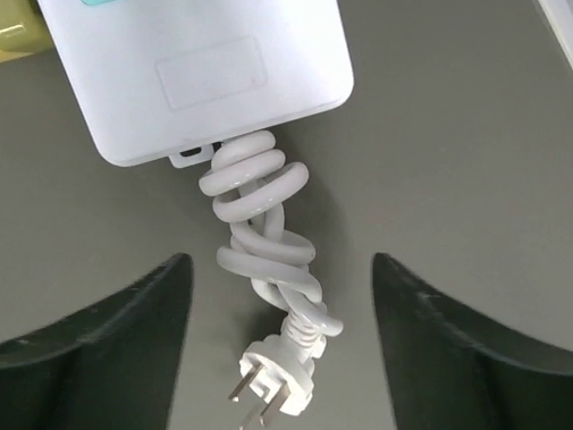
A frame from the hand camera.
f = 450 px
Question: Camera-to-white power strip at x=201, y=50 range (centimetres)? Roughly is fine.
Answer: 13

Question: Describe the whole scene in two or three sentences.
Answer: A white, flat object with rounded corners lies on a plain grey surface, with a twisted white cord and a two-pronged plug extending from it. Part of a yellowish object shows in the top left corner, and a pale edge crosses the top right corner. Two dark, blurry gripper fingers reach in from the bottom of the view.

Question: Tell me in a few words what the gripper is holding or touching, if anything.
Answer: Nothing, its jaws look empty.

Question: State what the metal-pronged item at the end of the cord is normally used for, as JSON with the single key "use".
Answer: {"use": "connecting an electrical device to a wall outlet for power"}

Question: I want to know how far the surface at x=365, y=190 is from the white power strip at x=201, y=50. Give it in centimetres. Roughly is fine.
Answer: 9

